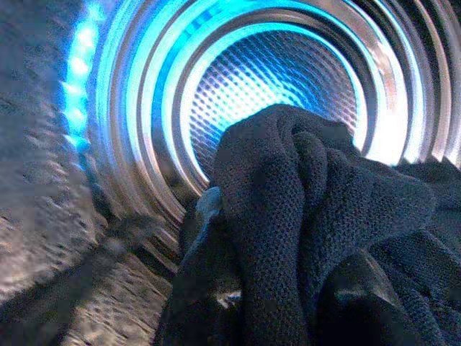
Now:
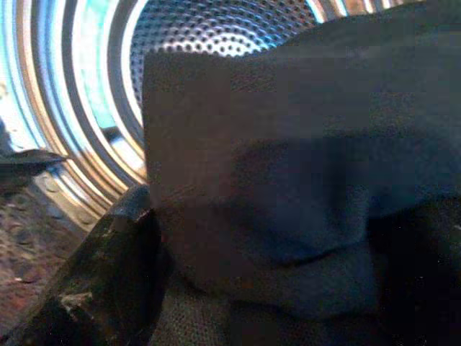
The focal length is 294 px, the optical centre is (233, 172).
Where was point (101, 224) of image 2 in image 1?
on the gripper
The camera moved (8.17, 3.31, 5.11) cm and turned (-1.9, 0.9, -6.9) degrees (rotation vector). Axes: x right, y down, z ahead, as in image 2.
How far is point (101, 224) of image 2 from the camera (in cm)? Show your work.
Match in image 1: it moves with the camera, so can't triangulate
Estimated depth ≈ 7.0 cm
